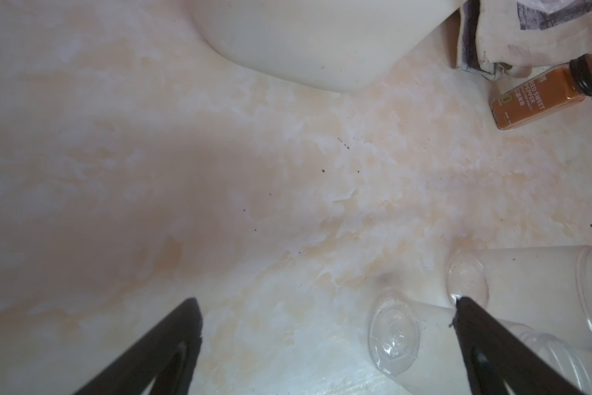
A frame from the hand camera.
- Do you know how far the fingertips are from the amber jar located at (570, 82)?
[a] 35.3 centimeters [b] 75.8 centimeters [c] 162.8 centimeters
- a
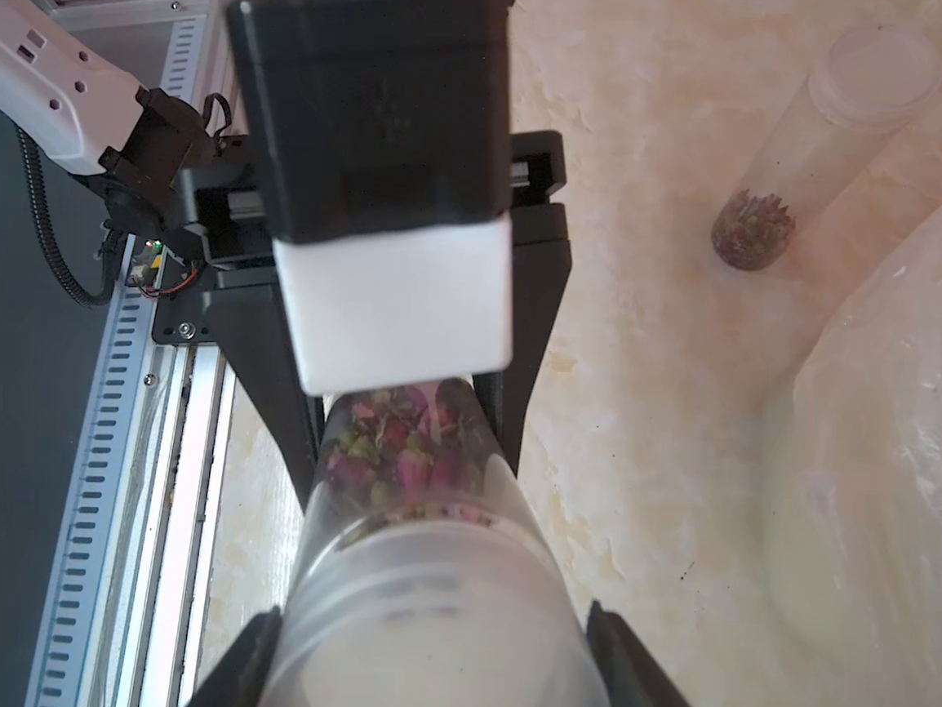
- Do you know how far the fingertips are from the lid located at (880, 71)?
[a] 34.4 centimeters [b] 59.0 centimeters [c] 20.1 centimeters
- a
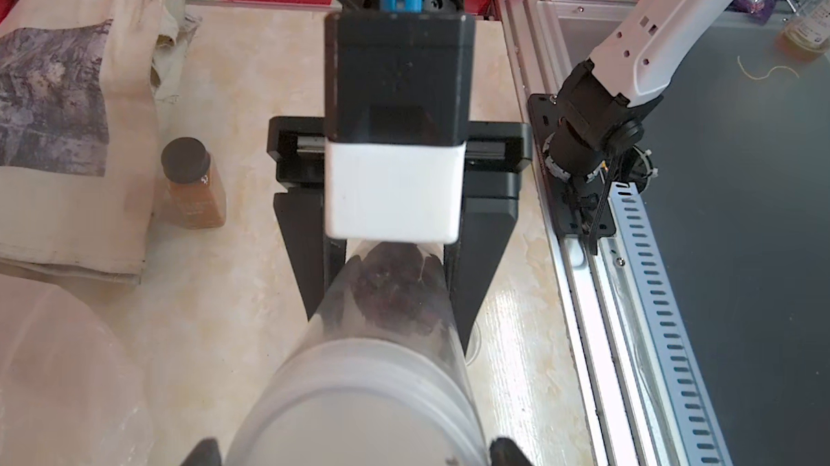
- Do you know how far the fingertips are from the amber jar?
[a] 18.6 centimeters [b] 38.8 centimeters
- b
